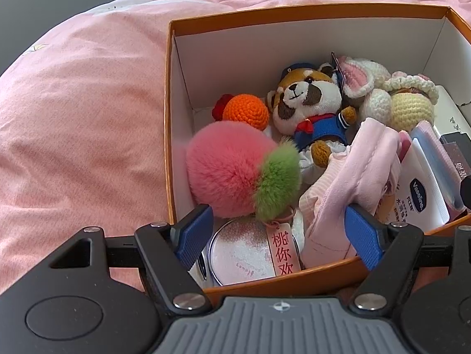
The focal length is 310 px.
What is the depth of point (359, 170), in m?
0.156
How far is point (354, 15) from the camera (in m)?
0.286
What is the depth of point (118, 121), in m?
0.206
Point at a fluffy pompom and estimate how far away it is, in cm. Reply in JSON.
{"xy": [229, 172], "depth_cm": 21.5}
